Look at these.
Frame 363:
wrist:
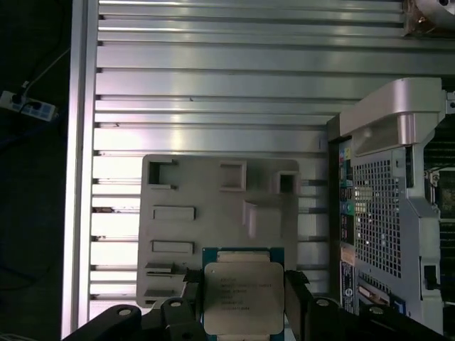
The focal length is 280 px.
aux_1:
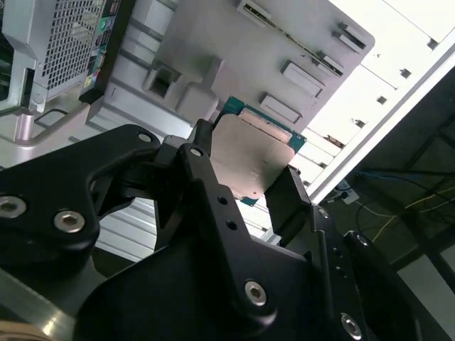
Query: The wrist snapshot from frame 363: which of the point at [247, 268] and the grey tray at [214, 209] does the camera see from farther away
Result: The grey tray at [214, 209].
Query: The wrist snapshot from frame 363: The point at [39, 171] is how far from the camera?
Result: Approx. 46.6 inches.
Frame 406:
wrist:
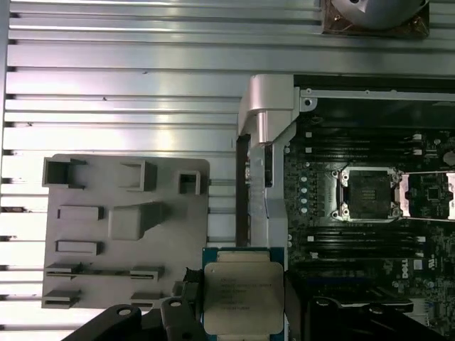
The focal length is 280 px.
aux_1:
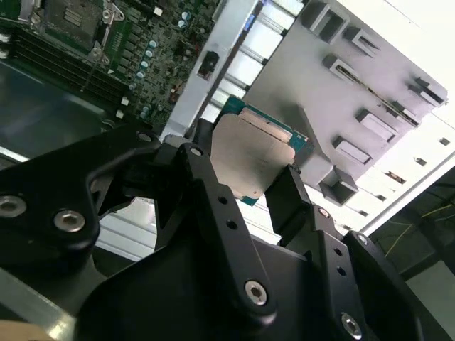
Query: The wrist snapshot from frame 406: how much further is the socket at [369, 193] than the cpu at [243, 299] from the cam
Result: Approx. 9.1 inches.
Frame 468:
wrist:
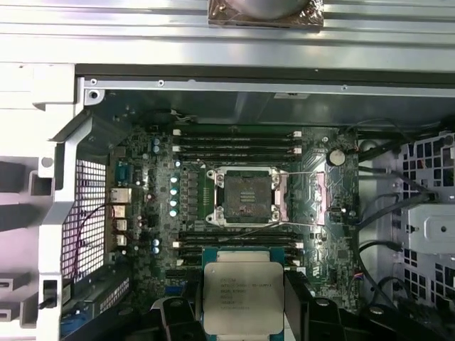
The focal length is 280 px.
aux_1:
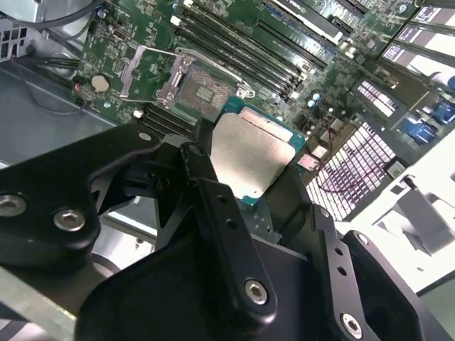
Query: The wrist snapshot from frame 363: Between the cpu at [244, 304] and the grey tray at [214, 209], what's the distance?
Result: Approx. 9.5 inches.
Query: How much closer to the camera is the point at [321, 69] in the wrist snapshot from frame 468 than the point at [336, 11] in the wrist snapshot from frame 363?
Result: 8.1 inches.
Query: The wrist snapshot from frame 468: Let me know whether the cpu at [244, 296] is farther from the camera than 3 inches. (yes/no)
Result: Yes.
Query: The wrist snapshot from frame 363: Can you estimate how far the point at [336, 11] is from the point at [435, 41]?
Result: Approx. 6.2 inches.
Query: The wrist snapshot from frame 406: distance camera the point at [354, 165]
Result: Approx. 15.1 inches.
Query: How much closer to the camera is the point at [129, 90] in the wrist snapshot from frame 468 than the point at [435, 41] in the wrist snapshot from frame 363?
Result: 8.1 inches.
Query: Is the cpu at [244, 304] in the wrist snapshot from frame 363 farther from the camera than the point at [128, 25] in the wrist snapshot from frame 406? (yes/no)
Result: No.
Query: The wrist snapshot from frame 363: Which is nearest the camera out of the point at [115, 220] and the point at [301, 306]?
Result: The point at [301, 306].
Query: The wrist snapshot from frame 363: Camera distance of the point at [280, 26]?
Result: Approx. 16.2 inches.
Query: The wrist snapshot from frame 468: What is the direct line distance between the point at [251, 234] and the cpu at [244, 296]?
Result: Approx. 8.0 inches.
